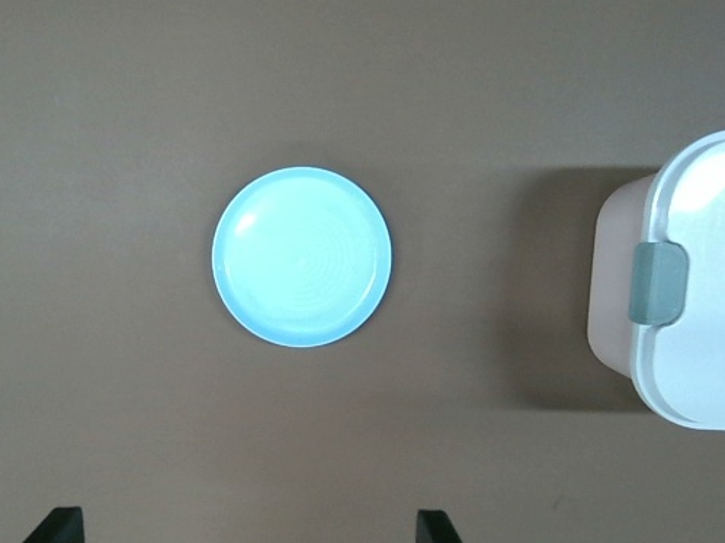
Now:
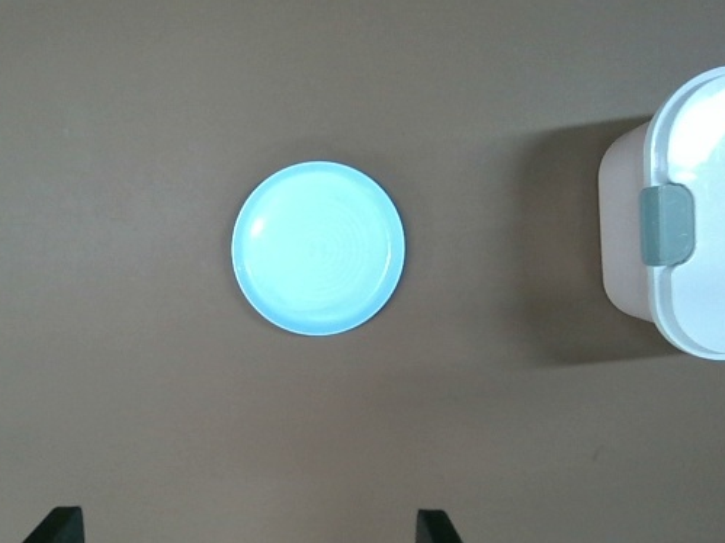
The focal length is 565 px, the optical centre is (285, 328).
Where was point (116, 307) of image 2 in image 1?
[87, 289]
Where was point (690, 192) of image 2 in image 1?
[687, 253]
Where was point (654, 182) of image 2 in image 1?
[652, 237]
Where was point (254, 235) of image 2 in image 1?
[238, 235]
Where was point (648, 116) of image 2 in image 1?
[655, 169]
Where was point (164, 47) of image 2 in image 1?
[171, 27]
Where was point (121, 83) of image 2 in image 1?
[120, 58]
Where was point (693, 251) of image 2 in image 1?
[681, 315]
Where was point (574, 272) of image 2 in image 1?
[560, 316]
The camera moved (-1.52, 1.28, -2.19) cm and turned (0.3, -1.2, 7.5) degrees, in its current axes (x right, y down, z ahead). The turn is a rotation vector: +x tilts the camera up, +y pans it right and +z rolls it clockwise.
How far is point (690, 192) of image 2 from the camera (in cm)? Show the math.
Match in image 1: (687, 253)
Lens distortion: small
Corrected for the turn = (687, 253) rotated by (-0.3, 1.2, -7.5) degrees = (691, 202)
Disparity in y = 202 - 192 = 10 px
Pixels from centre = 202 - 328 = -126 px
Depth = (focal length * move down - pixels from centre * move ahead) / disparity = (565 * 1.28 - (-126) * (-2.19)) / 10 = (723.2 - 275.94) / 10 = 447.26 / 10 = 44.7 cm
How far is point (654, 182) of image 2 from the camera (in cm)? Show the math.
Match in image 1: (652, 237)
Lens distortion: small
Corrected for the turn = (652, 237) rotated by (-0.3, 1.2, -7.5) degrees = (654, 190)
Disparity in y = 190 - 182 = 8 px, too small to triangulate
Depth by eye: about 45.7 cm
